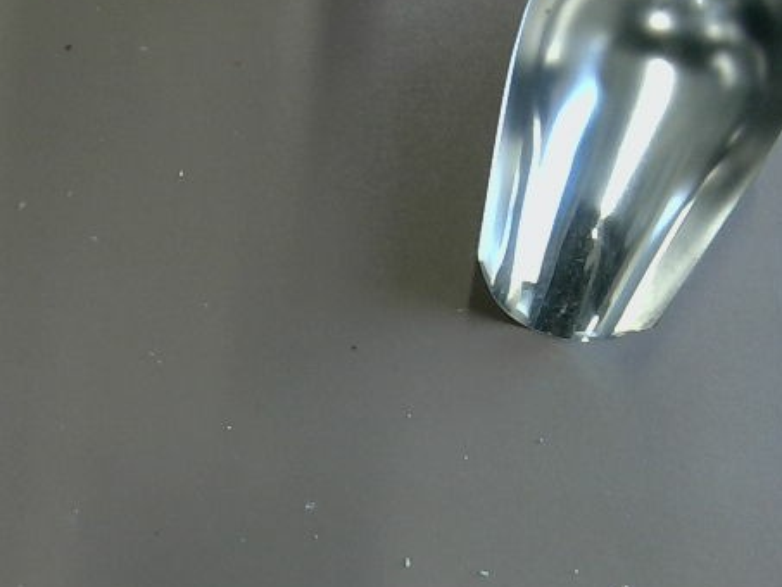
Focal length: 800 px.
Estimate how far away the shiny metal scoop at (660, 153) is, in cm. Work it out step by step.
Actual size: about 9.1 cm
Opposite edges: (497, 123), (757, 171)
Size in pixels = sqrt((757 - 497)^2 + (171 - 123)^2) = 264 px
Distance = focal length * actual size / size in pixels = 800 * 9.1 / 264 = 27.6 cm
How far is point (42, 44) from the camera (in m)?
0.320
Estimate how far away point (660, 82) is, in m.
0.284
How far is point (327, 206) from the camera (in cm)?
31.0
